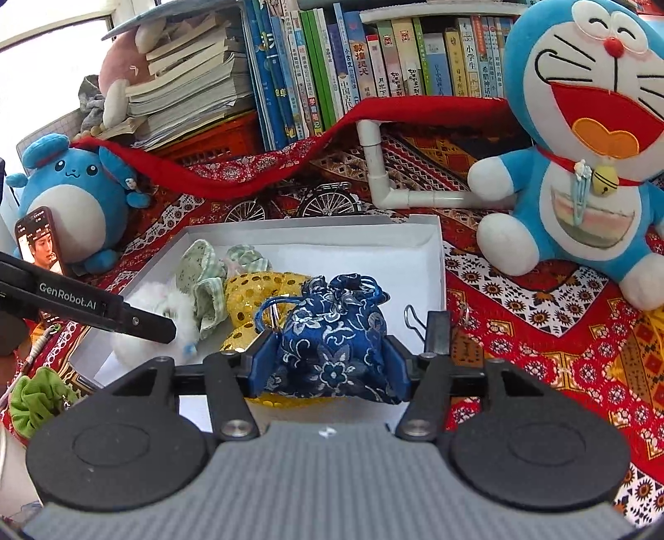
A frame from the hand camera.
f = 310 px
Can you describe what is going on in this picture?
A black gripper is closed around a bunched piece of blue floral fabric over a shallow white box that holds other pieces of fabric. The box sits on a red patterned cloth, with blue plush toys on either side. Books and stacks of paper fill the background.
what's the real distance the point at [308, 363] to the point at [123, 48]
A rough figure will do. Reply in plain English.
Looks like 21 in.
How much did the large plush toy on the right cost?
The photo can't tell me that.
